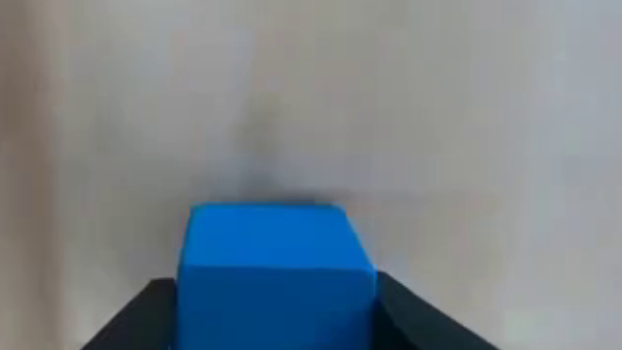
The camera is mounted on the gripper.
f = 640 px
Judging from the image, how far is pixel column 356, row 210 from pixel column 298, row 251?
(a) 2.7cm
(b) 1.4cm
a
From the camera's point of view, which is nearer: pixel column 372, row 204 or pixel column 298, row 251?
(a) pixel column 372, row 204
(b) pixel column 298, row 251
b
Say the depth of pixel column 128, row 51.
(a) 20.0cm
(b) 11.3cm
(c) 35.6cm
(d) 63.3cm
b
Judging from the image, how far is pixel column 155, row 135 from pixel column 12, row 96?
2.9cm.
More than 6.5cm between the camera and pixel column 12, row 96?
(a) Yes
(b) No
a
Camera distance of pixel column 337, row 34?
(a) 11.4cm
(b) 23.2cm
a
Pixel column 337, row 34 and pixel column 372, row 204: distance?
(a) 3.2cm
(b) 1.7cm
a
